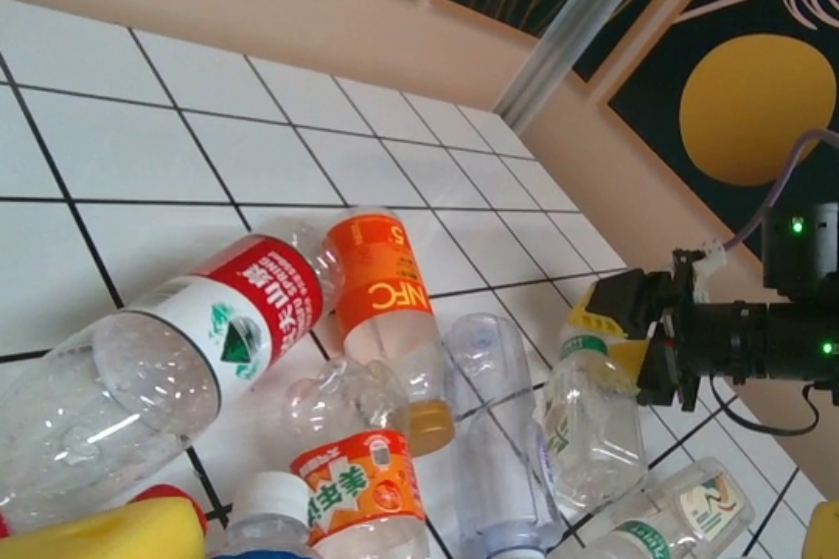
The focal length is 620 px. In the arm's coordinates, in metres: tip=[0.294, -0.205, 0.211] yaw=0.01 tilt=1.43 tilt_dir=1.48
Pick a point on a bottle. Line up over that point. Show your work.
Bottle: at (98, 415)
Spot straight below the gripper: below the image
Gap right in the image ~ -0.075 m
Gap up in the image ~ 0.101 m
Image right, in the arm's axes = (cos(yaw), sin(yaw)) = (cos(0.01), sin(0.01)) = (1.000, 0.010)
Image up, in the arm's axes = (-sin(yaw), cos(yaw)) = (-0.010, 1.000)
Move = gap right * image right + gap up * image up = -0.075 * (1.000, 0.010) + 0.101 * (-0.010, 1.000) = (-0.076, 0.100) m
Target = tip + move = (0.294, -0.205) + (-0.076, 0.100) = (0.218, -0.105) m
Distance to move = sqrt((-0.076)**2 + 0.100**2) = 0.126 m
Already lined up (within 0.02 m)? 0.126 >= 0.02, so no
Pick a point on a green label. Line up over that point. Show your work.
Green label: at (647, 534)
Spot straight below the gripper: below the image
Gap right in the image ~ 0.213 m
Gap up in the image ~ 0.162 m
Image right, in the arm's axes = (cos(yaw), sin(yaw)) = (cos(0.01), sin(0.01)) = (1.000, 0.010)
Image up, in the arm's axes = (-sin(yaw), cos(yaw)) = (-0.010, 1.000)
Move = gap right * image right + gap up * image up = 0.213 * (1.000, 0.010) + 0.162 * (-0.010, 1.000) = (0.211, 0.164) m
Target = tip + move = (0.294, -0.205) + (0.211, 0.164) = (0.505, -0.041) m
Distance to move = sqrt(0.211**2 + 0.164**2) = 0.267 m
Already lined up (within 0.02 m)? 0.267 >= 0.02, so no
